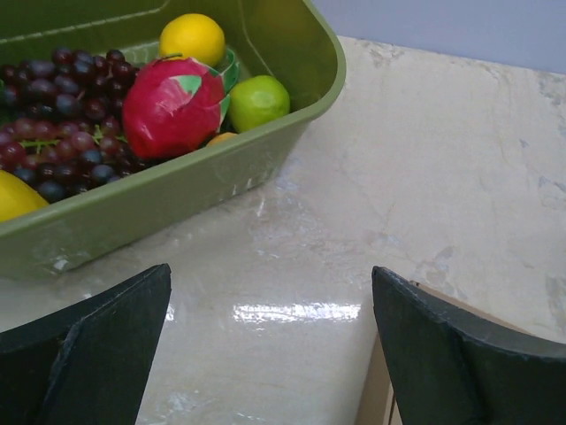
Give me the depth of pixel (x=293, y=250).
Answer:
About 16.1 in from the camera.
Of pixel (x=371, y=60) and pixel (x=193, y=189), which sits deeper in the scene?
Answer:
It would be pixel (x=371, y=60).
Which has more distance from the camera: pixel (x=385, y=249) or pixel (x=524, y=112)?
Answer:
My answer is pixel (x=524, y=112).
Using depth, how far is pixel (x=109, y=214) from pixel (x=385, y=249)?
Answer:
12.5 in
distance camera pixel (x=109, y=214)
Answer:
10.1 in from the camera.
